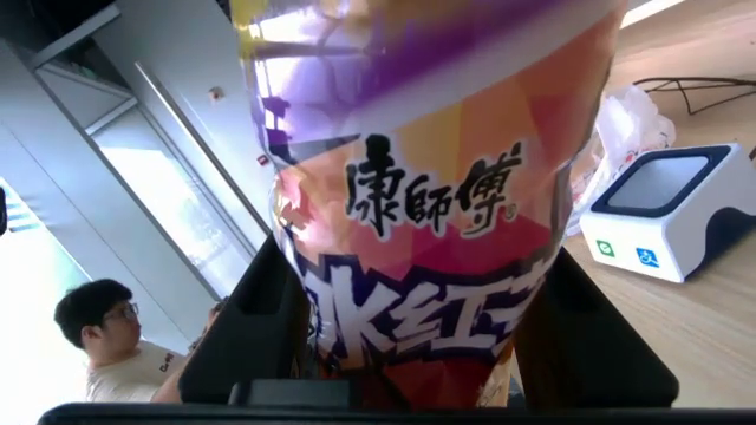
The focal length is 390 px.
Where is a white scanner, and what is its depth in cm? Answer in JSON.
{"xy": [673, 224], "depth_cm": 31.0}
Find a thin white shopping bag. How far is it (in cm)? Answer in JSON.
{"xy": [620, 118], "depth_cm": 51.1}
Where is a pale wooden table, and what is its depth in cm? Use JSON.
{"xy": [721, 319], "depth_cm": 27.9}
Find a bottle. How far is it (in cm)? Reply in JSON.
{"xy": [437, 177], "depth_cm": 5.8}
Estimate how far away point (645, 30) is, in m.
0.669
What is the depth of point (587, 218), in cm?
38.8
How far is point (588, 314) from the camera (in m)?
0.080
